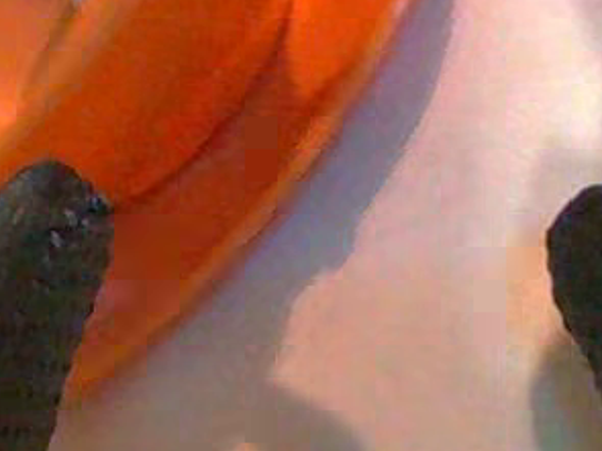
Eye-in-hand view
- In three-dimensional space, how far apart are the spot at (358, 80) and the spot at (409, 313)? Report lengths in metres. Leave out the unit.
= 0.043
- please estimate depth for the spot at (549, 109)
Report lengths in metres. Leave out the unit.
= 0.128
- Give me the range from the camera to the spot at (554, 119). Report lengths in metres. Leave out the unit.
= 0.127
- How far off is the spot at (409, 313) from whoever took this picture? Report lengths in metres. Leave out the unit.
= 0.126
